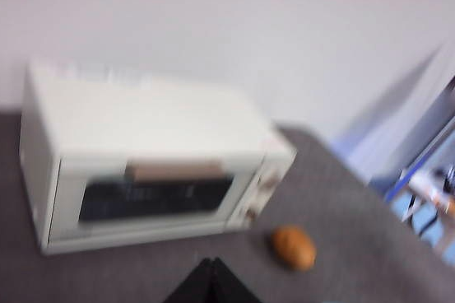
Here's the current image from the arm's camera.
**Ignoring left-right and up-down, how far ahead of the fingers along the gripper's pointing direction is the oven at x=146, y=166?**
The approach-axis offset between the TCP and the oven at x=146, y=166 is 33.1 cm.

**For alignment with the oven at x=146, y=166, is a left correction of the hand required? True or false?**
True

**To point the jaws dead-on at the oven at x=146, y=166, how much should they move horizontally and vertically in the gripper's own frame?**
To center the oven at x=146, y=166 on the tool axis, the gripper moves 7.9 cm left and 5.4 cm down.

